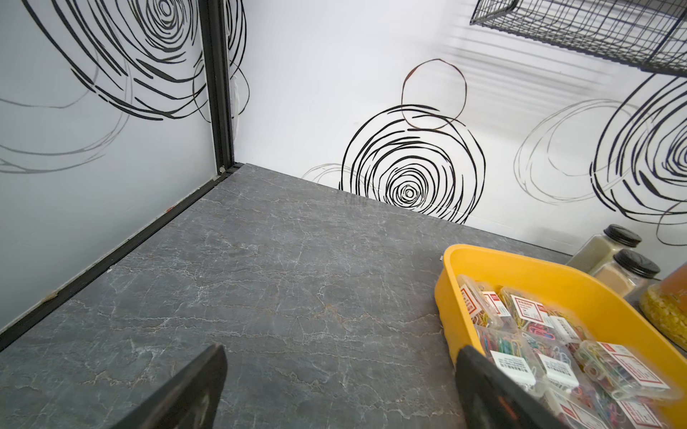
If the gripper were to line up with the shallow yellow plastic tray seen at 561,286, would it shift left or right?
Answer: right
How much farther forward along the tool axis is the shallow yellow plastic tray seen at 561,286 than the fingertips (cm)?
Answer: 20.7
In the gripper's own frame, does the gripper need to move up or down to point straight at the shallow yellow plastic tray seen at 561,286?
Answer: down
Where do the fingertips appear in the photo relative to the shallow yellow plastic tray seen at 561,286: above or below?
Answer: below
